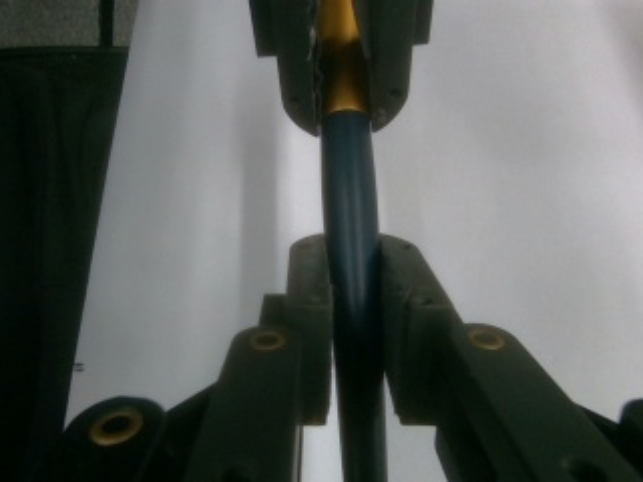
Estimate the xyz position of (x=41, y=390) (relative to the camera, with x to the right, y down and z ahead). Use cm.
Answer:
(-10.8, 5.8, 16.4)

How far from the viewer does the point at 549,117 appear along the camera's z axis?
20.3 cm

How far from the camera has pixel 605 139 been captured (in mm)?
203

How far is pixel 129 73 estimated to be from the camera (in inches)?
7.19

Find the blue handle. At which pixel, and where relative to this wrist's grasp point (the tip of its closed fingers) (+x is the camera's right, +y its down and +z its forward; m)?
(346,189), offset (-0.001, -0.017, -0.026)

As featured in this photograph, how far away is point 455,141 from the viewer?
0.192m

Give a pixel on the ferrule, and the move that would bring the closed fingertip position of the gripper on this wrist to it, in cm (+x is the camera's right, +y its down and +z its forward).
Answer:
[340, 69], offset (-0.1, -4.6, -1.2)

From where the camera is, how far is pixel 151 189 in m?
0.166

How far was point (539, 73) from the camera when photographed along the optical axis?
8.35 inches

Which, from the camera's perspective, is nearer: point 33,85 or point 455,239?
point 455,239

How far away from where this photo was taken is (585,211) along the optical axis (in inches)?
7.38

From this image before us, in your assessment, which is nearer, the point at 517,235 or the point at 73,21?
the point at 517,235

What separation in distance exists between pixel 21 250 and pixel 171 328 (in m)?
0.088

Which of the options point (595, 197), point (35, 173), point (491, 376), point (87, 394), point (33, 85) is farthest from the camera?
point (33, 85)

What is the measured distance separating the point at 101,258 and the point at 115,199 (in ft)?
0.077

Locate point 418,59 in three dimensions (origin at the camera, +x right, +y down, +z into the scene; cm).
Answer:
(4.6, -8.5, 20.6)

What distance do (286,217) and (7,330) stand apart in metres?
0.117

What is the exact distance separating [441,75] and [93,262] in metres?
0.169

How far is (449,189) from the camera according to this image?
0.599 ft
